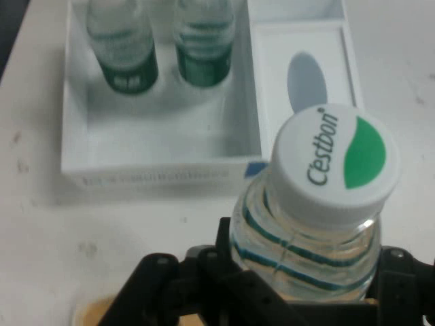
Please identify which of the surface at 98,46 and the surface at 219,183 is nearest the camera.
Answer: The surface at 98,46
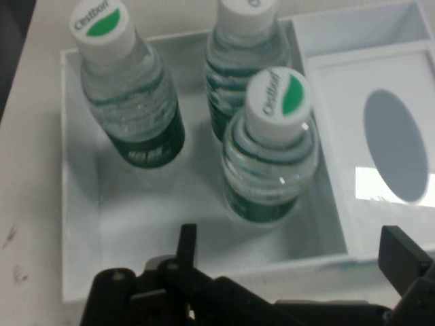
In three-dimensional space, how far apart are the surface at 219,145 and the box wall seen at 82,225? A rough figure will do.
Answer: ~14 centimetres
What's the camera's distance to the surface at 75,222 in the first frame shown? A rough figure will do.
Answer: ~46 centimetres
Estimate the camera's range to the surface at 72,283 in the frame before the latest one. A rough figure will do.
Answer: ~44 centimetres
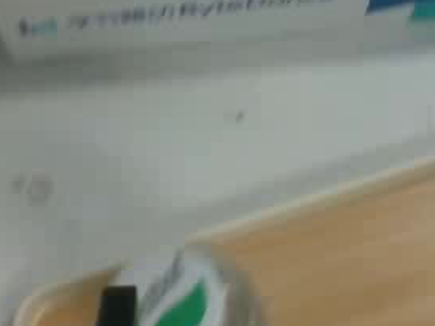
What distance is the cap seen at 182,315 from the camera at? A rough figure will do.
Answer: ~26 centimetres
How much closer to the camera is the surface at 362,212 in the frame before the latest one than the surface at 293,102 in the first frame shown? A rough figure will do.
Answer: 13 centimetres
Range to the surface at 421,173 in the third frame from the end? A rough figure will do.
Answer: ~49 centimetres
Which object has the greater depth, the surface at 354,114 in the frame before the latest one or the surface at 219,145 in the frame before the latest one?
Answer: The surface at 219,145 in the frame before the latest one
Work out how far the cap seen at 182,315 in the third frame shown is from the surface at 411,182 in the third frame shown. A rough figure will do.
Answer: ~23 centimetres
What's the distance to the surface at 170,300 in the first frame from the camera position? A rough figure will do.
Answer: ~12 centimetres
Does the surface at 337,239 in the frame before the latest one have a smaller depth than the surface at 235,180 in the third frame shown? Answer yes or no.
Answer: Yes
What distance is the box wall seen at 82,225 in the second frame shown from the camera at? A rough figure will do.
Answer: ~32 centimetres
